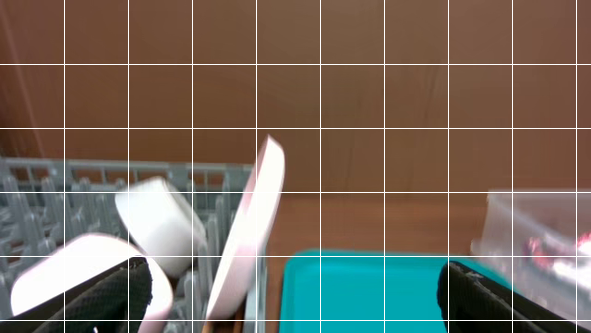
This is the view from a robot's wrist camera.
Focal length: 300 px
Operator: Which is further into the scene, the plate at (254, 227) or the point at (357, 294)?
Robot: point at (357, 294)
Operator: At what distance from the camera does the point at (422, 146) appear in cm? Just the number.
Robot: 62.8
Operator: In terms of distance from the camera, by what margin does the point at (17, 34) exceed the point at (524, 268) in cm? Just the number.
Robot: 10.3
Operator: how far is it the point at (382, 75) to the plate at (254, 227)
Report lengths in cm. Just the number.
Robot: 45.6
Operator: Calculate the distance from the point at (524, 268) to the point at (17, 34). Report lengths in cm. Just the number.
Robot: 87.3
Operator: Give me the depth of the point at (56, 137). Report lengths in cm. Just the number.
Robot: 56.8
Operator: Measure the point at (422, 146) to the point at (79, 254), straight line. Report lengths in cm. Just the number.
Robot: 59.8
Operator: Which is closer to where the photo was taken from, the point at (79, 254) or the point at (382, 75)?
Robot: point at (79, 254)
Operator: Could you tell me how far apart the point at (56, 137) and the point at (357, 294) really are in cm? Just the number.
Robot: 61.0
